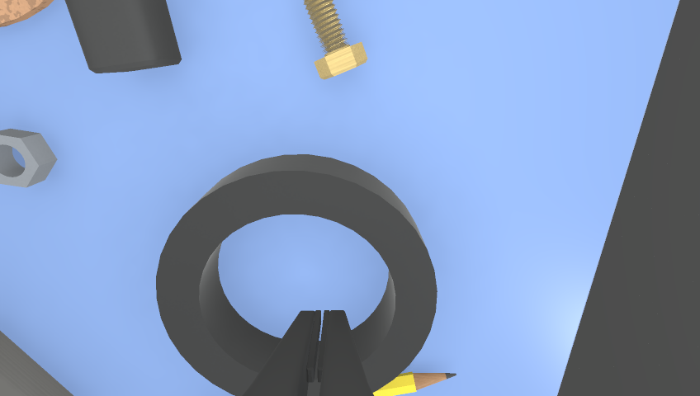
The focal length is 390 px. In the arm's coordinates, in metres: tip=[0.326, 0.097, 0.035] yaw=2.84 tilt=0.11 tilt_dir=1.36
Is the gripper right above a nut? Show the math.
Nut: at (31, 153)
Going straight down, the gripper lands at: (326, 269)
Offset right in the image: about -0.106 m
Offset up in the image: about 0.056 m
Image right, in the arm's axes = (cos(yaw), sin(yaw)) = (cos(2.84), sin(2.84)) = (-0.955, 0.297)
Image up, in the arm's axes = (-sin(yaw), cos(yaw)) = (-0.297, -0.955)
Move = offset right * image right + offset up * image up = -0.106 * (-0.955, 0.297) + 0.056 * (-0.297, -0.955) = (0.085, -0.085) m
Goal = tip + move = (0.326, 0.097) + (0.085, -0.085) = (0.411, 0.012) m
Distance to move = sqrt(0.085^2 + (-0.085)^2) = 0.120 m
Lined up (within 0.02 m)? 0.120 >= 0.02, so no
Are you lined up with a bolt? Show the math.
Bolt: at (333, 40)
Going straight down, the gripper lands at: (326, 269)
Offset right in the image: about 0.005 m
Offset up in the image: about 0.094 m
Image right, in the arm's axes = (cos(yaw), sin(yaw)) = (cos(2.84), sin(2.84)) = (-0.955, 0.297)
Image up, in the arm's axes = (-sin(yaw), cos(yaw)) = (-0.297, -0.955)
Move = offset right * image right + offset up * image up = 0.005 * (-0.955, 0.297) + 0.094 * (-0.297, -0.955) = (-0.033, -0.088) m
Goal = tip + move = (0.326, 0.097) + (-0.033, -0.088) = (0.293, 0.009) m
Distance to move = sqrt((-0.033)^2 + (-0.088)^2) = 0.094 m
Lined up (within 0.02 m)? 0.094 >= 0.02, so no
